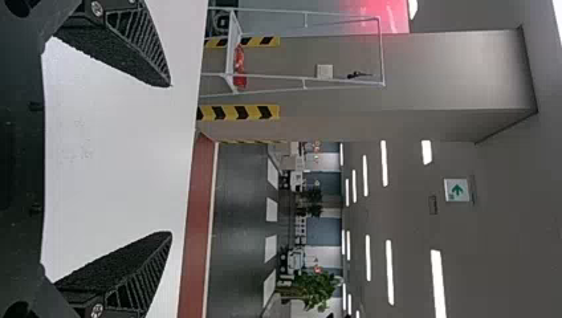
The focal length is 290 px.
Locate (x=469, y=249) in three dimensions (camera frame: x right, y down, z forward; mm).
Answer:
(1903, 950, 2940)

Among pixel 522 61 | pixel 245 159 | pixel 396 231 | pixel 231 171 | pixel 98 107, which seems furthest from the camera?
pixel 396 231

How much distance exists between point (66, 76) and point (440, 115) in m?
2.43

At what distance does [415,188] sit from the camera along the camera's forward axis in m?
4.62

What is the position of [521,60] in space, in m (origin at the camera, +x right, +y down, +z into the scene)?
(1.793, -0.741, 2.165)

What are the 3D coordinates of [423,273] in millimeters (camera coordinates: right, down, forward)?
(2029, 1703, 4197)

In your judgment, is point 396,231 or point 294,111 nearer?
point 294,111

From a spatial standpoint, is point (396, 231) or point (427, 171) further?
point (396, 231)

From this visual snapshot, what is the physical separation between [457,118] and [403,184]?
3.18 m

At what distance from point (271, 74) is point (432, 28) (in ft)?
9.78

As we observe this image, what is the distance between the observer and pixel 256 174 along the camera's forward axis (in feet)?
18.11

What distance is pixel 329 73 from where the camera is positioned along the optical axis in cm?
230.9

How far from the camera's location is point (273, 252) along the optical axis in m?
7.73

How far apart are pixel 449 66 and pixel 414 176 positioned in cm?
279.0

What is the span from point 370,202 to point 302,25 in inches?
262.19

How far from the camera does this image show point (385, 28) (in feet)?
7.93

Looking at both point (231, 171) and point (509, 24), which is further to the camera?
point (231, 171)

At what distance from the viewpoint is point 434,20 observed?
3997 millimetres

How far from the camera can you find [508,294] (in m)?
2.38

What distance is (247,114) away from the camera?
2321 millimetres

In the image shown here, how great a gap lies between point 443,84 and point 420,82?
0.17m

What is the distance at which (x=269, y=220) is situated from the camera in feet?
23.45

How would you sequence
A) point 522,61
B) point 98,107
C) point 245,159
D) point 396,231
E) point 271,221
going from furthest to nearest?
point 271,221 > point 396,231 > point 245,159 > point 522,61 > point 98,107
